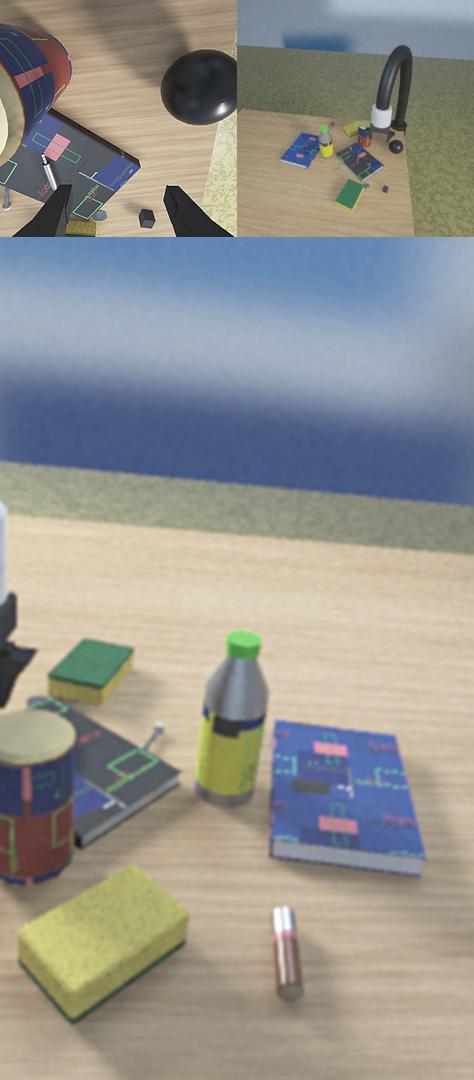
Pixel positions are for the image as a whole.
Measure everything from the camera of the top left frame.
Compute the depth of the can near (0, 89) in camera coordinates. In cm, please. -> 5.5 centimetres
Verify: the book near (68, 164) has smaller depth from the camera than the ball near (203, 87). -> no
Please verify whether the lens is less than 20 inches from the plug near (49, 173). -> yes
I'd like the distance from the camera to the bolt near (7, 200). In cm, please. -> 22.7 centimetres
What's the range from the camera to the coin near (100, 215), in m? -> 0.265 metres
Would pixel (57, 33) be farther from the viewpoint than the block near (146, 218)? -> no
